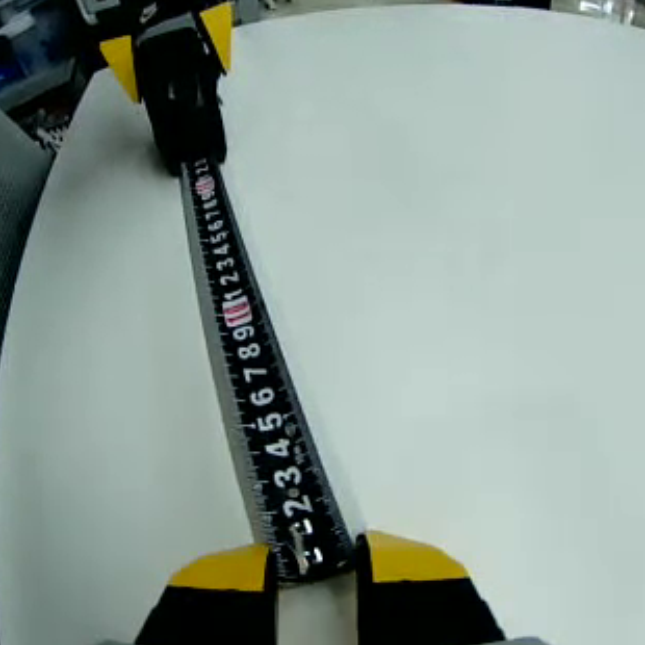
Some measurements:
### How far is the black tape measure from me, looking through this camera?
12.7cm

### The black tape measure: how wide?
2.6cm

